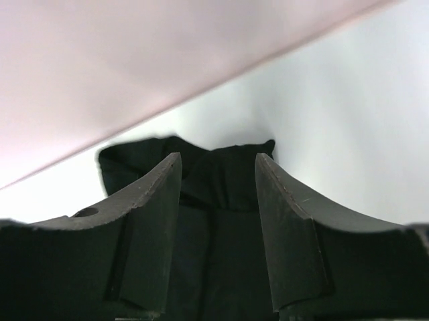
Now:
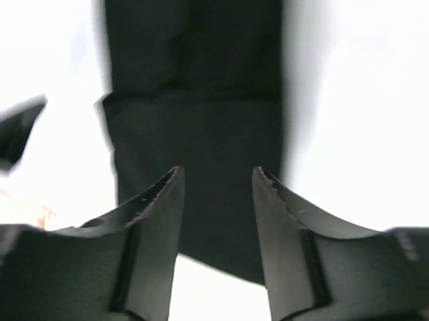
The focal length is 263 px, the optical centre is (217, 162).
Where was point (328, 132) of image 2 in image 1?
out of view
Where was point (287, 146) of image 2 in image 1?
out of view
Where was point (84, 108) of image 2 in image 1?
out of view
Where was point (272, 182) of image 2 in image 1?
on the gripper
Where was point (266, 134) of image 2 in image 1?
out of view
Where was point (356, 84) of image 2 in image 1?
out of view
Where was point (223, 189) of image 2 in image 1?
out of view
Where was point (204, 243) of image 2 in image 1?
out of view
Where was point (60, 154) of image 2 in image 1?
out of view
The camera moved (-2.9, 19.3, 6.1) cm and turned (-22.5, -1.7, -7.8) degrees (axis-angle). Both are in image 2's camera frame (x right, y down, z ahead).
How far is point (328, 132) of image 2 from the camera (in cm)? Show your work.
Match in image 1: out of view, so can't triangulate
Estimated depth: about 23.1 cm
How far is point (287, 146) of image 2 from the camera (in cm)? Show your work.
Match in image 1: out of view, so can't triangulate
Estimated depth: about 25.1 cm
